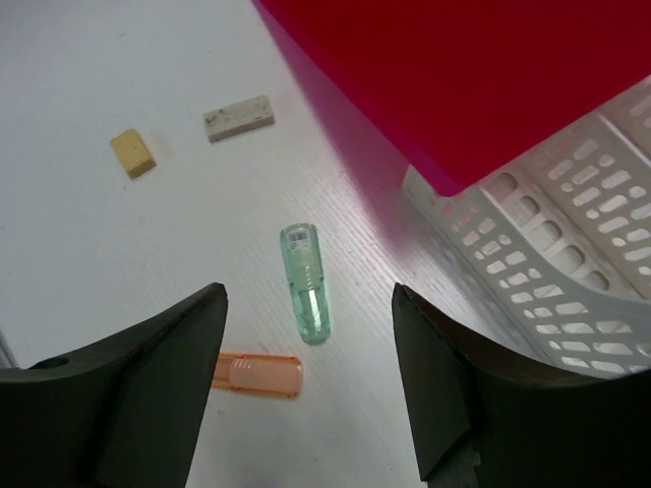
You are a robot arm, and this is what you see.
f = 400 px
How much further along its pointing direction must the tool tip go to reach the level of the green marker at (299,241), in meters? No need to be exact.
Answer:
0.10m.
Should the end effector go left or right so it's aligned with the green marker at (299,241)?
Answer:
Looks like left.
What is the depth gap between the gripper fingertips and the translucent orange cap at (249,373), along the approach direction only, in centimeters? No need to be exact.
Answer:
2cm in the pointing direction.
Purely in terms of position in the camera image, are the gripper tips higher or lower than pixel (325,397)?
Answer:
In the camera image, the gripper tips appear higher than pixel (325,397).
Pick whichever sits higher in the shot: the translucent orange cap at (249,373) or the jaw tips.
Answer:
The jaw tips are higher in the shot.
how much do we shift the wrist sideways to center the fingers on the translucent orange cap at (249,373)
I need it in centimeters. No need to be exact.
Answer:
That's 5cm to the left.
